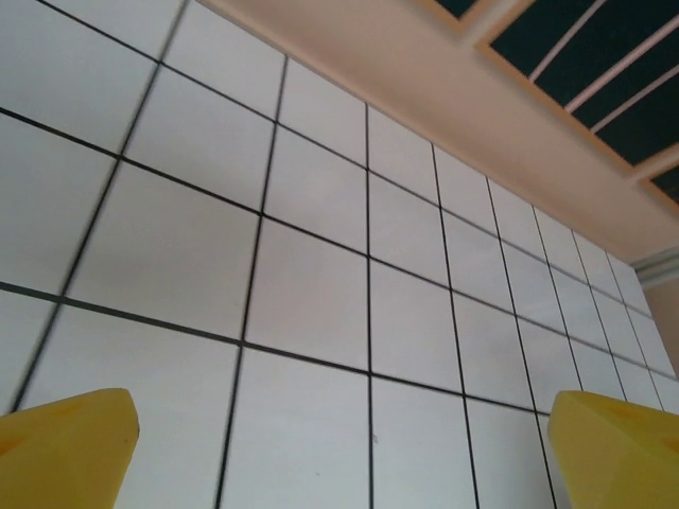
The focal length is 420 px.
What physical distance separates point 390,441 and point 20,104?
1.034 feet

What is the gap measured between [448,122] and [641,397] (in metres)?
0.433

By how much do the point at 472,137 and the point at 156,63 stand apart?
1.253 feet

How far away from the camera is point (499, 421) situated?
36.3 centimetres

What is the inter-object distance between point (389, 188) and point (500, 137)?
0.705 ft

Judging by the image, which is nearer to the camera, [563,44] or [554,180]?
[563,44]

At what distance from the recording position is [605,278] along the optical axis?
642 millimetres

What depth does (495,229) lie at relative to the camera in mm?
509

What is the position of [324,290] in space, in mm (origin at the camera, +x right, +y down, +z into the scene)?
(-10, 25, 315)

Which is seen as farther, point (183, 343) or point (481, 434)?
point (481, 434)

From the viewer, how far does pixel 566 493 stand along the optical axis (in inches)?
14.61

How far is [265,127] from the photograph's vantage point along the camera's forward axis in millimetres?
355

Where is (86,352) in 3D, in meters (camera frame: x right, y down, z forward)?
(-0.126, 0.048, 0.209)

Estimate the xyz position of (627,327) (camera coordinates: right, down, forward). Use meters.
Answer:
(0.427, 0.103, 0.612)

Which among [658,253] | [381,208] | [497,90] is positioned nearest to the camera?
[381,208]

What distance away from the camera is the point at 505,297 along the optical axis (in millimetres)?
455

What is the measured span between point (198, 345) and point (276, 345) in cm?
5.0

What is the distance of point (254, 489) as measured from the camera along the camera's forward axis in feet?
0.742

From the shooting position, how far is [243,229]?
11.68 inches

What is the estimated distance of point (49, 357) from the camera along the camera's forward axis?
0.655 ft

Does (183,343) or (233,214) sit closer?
(183,343)

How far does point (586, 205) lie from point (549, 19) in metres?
0.328

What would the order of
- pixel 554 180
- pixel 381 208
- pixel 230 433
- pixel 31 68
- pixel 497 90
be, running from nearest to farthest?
pixel 230 433
pixel 31 68
pixel 381 208
pixel 497 90
pixel 554 180
